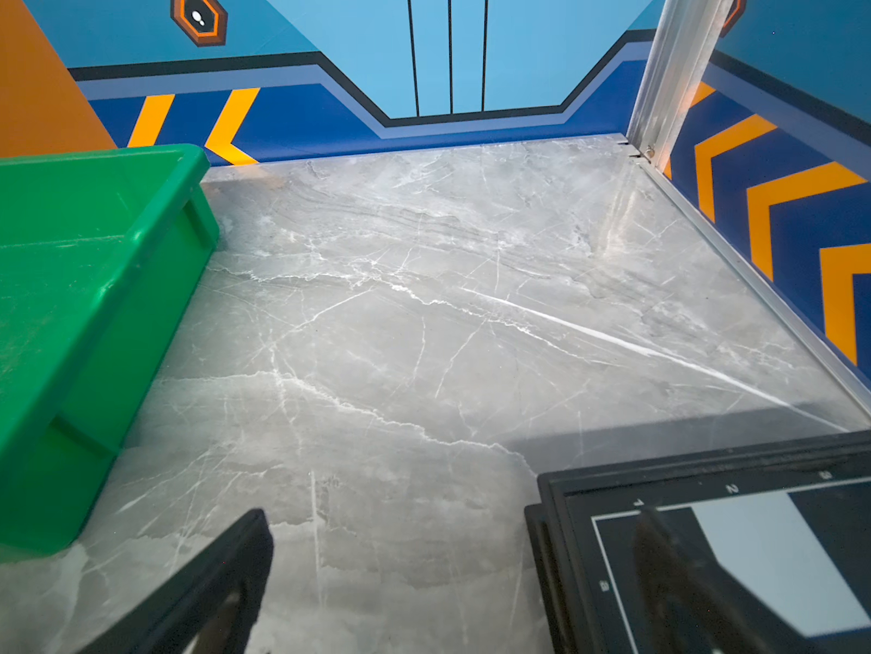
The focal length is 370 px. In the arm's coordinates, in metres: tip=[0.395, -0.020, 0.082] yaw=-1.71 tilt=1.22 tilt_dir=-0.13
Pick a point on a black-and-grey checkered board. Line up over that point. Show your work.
Black-and-grey checkered board: at (787, 538)
Going straight down, the gripper lands at: (457, 586)
Error right in the image ≈ 0.111 m
Error up in the image ≈ 0.007 m
Image right, in the arm's axes = (cos(yaw), sin(yaw)) = (cos(-1.71), sin(-1.71)) = (-0.139, -0.990)
Image up, in the arm's axes = (-sin(yaw), cos(yaw)) = (0.990, -0.139)
Move = error right × image right + error up × image up = 0.111 × (-0.139, -0.990) + 0.007 × (0.990, -0.139) = (-0.008, -0.111) m
Target = tip + move = (0.395, -0.020) + (-0.008, -0.111) = (0.387, -0.131) m
Length of the move = √((-0.008)² + (-0.111)²) = 0.111 m
Lined up already (within 0.02 m)? 0.111 ≥ 0.02, so no
